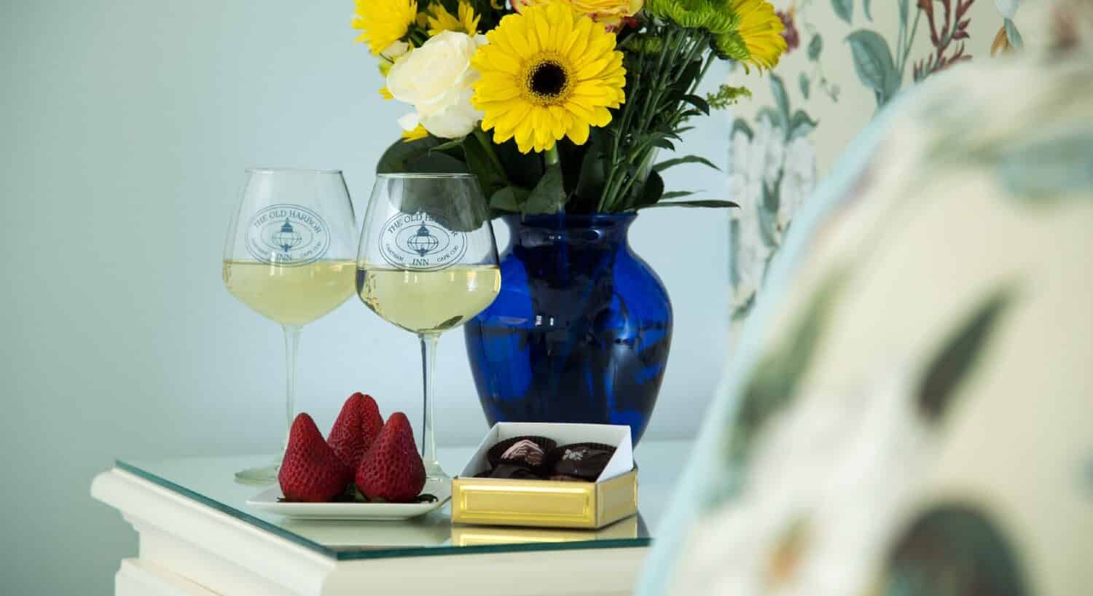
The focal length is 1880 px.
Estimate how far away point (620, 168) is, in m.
1.340
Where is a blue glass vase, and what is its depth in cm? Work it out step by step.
Location: (573, 327)
Endpoints: (562, 421), (584, 216)
Apparent size = sqrt((584 - 562)^2 + (421 - 216)^2) = 206 px
Real size ≈ 14.8 cm
Depth = focal length * real size / apparent size = 1880 * 14.8 / 206 = 135.1 cm
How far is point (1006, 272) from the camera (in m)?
0.537
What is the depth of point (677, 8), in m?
1.283
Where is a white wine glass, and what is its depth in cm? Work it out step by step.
Location: (291, 260)
Endpoints: (269, 481), (299, 168)
Apparent size = sqrt((299 - 269)^2 + (481 - 168)^2) = 314 px
Real size ≈ 21.8 cm
Depth = focal length * real size / apparent size = 1880 * 21.8 / 314 = 130.5 cm
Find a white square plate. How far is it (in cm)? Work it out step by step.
Location: (352, 508)
Endpoints: (249, 504), (450, 498)
Apparent size = sqrt((450 - 249)^2 + (504 - 498)^2) = 201 px
Real size ≈ 12.4 cm
Depth = focal length * real size / apparent size = 1880 * 12.4 / 201 = 116.0 cm
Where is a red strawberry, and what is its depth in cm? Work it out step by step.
Location: (393, 464)
Endpoints: (386, 500), (401, 412)
Apparent size = sqrt((401 - 386)^2 + (500 - 412)^2) = 89 px
Real size ≈ 5.5 cm
Depth = focal length * real size / apparent size = 1880 * 5.5 / 89 = 116.2 cm
